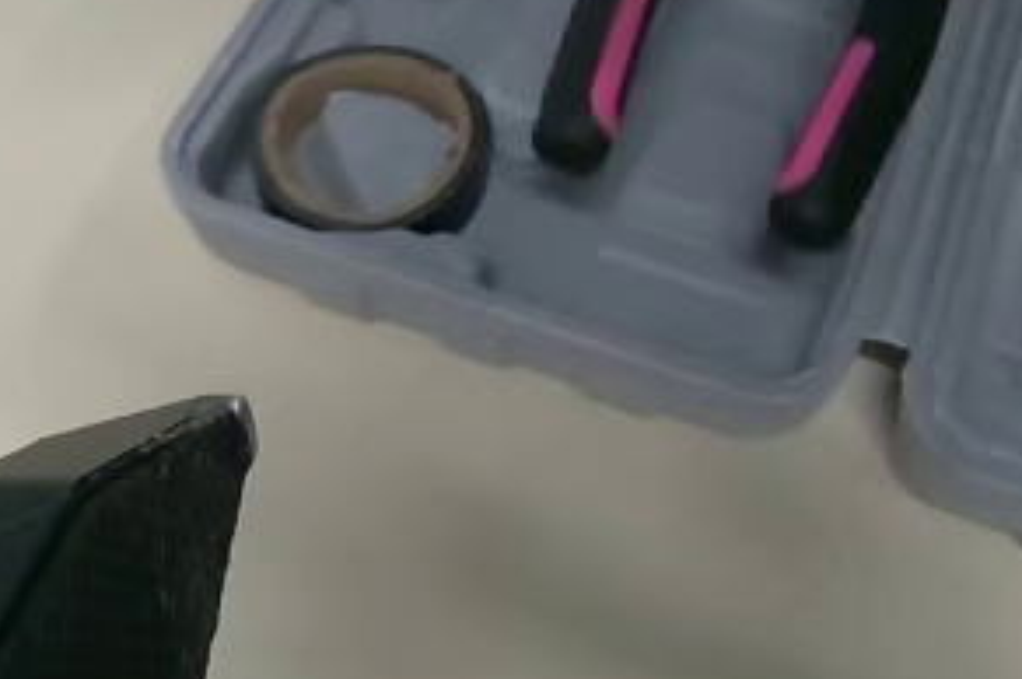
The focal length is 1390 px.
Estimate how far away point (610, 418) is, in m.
0.224
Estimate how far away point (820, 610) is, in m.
0.210
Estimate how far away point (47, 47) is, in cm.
26.0
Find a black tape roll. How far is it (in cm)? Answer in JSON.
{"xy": [400, 75], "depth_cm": 24.9}
